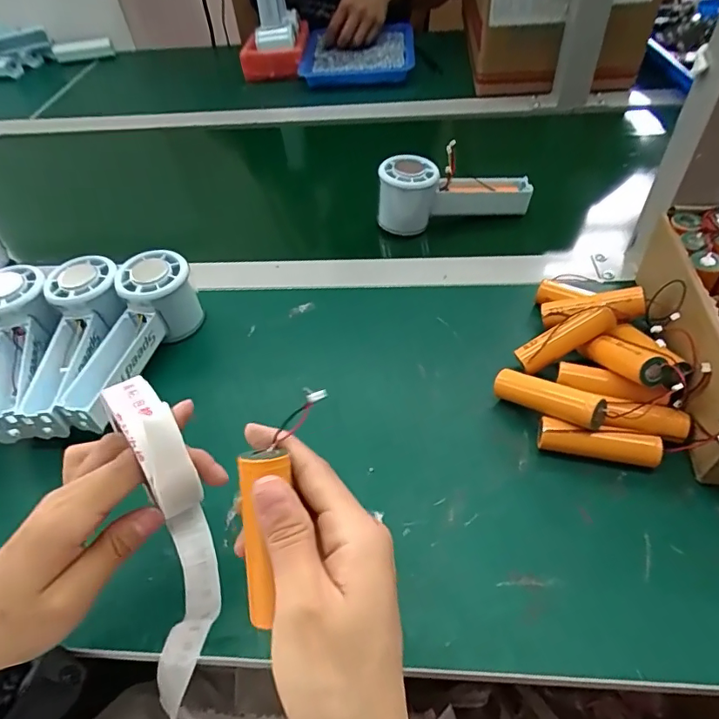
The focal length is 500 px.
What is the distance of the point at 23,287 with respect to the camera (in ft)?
1.33

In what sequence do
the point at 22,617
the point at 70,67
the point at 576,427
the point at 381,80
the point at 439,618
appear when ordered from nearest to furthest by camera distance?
1. the point at 22,617
2. the point at 439,618
3. the point at 576,427
4. the point at 381,80
5. the point at 70,67

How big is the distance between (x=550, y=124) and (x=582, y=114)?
44 millimetres

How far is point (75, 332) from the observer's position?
0.40 m

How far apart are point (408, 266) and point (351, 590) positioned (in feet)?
1.12

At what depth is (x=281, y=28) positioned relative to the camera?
767mm

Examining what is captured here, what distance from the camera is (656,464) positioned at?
0.31 m

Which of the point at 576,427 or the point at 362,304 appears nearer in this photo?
the point at 576,427

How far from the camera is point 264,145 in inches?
29.71

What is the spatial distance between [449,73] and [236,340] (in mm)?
606

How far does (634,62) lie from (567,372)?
1.745 feet

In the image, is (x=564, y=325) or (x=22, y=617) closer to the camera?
(x=22, y=617)

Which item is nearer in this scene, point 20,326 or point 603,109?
point 20,326

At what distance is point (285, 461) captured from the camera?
20.7cm

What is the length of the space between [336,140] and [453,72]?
221mm

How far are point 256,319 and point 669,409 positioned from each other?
0.32 m

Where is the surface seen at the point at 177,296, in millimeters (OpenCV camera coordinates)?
(-146, -50, 398)

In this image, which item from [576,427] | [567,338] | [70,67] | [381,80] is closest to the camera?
[576,427]

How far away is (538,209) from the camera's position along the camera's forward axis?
787mm

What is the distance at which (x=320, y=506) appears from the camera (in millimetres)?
202

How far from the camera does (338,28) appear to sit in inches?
31.30

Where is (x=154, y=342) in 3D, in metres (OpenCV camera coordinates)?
(-0.165, -0.014, 0.400)

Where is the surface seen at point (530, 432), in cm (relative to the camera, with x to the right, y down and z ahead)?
(11.9, 5.1, 34.7)
